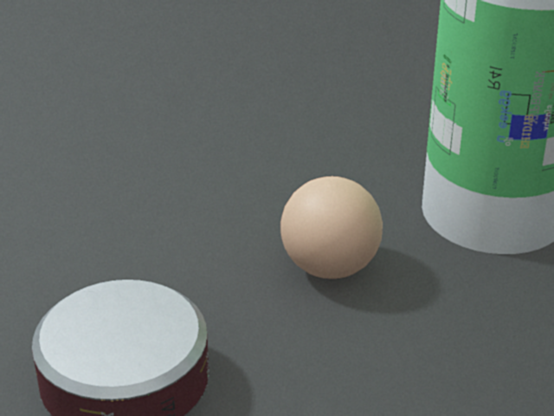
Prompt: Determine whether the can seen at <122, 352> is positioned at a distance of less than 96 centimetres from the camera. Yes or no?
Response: Yes

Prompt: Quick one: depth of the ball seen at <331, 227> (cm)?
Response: 59.7

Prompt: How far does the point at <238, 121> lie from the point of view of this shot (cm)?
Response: 77.1

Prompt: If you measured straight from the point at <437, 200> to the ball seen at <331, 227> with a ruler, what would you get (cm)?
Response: 9.1

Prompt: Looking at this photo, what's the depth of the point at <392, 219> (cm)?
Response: 67.9

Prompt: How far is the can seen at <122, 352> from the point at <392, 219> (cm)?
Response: 21.4

